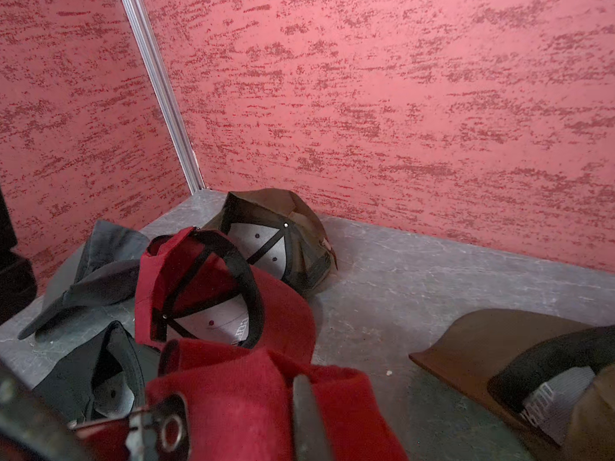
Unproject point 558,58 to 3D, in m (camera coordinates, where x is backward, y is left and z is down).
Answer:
(-0.359, -0.292, -0.187)

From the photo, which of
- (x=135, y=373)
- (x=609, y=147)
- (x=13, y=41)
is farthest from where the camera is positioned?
(x=13, y=41)

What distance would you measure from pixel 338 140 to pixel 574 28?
0.33 meters

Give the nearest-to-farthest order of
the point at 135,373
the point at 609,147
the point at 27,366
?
the point at 135,373, the point at 609,147, the point at 27,366

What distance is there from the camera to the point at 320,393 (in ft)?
0.32

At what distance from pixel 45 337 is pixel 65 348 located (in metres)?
0.06

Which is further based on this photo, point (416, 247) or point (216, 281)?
point (416, 247)

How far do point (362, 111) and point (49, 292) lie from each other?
66.7 centimetres

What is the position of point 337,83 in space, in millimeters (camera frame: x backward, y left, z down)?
(-511, -50, -238)

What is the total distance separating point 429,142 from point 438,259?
183 mm

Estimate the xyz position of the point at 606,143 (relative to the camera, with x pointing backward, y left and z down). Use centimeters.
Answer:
(-37.8, -36.2, -9.9)

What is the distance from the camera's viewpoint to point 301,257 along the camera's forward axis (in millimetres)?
518

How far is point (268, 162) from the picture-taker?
704 mm

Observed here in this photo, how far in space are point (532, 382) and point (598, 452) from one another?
0.15m

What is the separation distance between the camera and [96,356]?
31.5 centimetres

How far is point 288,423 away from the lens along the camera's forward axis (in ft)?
0.25

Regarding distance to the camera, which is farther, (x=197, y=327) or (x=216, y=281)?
(x=216, y=281)

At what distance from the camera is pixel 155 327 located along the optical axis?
300mm

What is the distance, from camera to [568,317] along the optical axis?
1.332ft

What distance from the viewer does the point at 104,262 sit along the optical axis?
551 millimetres

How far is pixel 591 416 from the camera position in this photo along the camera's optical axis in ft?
0.67

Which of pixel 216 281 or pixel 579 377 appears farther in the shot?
pixel 216 281

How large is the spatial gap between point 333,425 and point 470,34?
0.46 m
